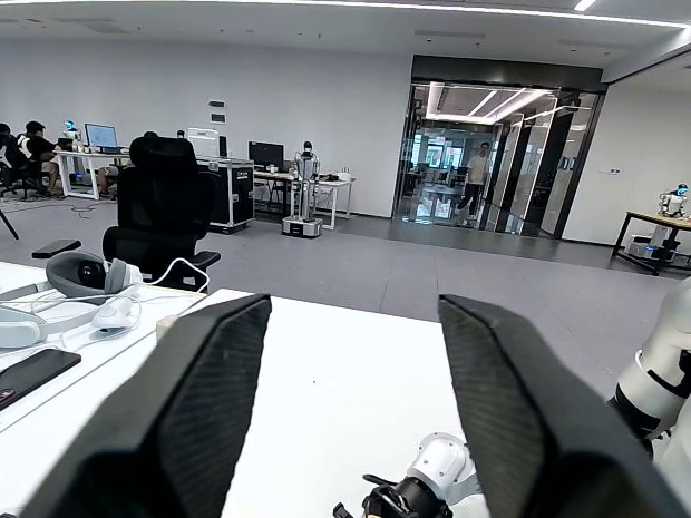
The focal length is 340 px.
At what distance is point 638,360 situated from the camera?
0.378 m

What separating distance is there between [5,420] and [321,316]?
53.5 cm

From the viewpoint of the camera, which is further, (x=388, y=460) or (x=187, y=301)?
(x=187, y=301)

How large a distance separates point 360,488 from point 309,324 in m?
0.394

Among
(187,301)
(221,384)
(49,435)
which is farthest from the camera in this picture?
(187,301)

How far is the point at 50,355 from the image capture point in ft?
1.804

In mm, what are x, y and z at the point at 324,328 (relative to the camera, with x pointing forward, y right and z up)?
(743, -46, -155)

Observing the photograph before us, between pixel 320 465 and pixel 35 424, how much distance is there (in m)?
0.371

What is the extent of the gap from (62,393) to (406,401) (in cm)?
51.5

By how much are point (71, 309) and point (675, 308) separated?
3.126 ft

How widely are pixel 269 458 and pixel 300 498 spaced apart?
68 mm

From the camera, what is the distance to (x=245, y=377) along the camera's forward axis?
0.079m

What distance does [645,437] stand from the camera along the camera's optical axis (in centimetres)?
35.6

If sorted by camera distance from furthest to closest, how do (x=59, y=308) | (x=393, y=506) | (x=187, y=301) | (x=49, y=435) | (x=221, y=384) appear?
1. (x=187, y=301)
2. (x=59, y=308)
3. (x=49, y=435)
4. (x=393, y=506)
5. (x=221, y=384)

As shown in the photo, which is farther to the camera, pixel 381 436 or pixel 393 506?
pixel 381 436

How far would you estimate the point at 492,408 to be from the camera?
65 mm

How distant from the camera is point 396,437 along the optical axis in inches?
18.40

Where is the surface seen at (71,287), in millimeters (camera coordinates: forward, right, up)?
(726, -582, -63)

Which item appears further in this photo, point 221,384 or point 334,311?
point 334,311

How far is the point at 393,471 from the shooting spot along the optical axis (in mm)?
413

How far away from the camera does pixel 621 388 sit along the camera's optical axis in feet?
1.247

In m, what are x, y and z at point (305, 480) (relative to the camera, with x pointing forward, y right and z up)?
(0.388, -0.047, -0.265)

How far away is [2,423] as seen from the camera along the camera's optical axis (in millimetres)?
418
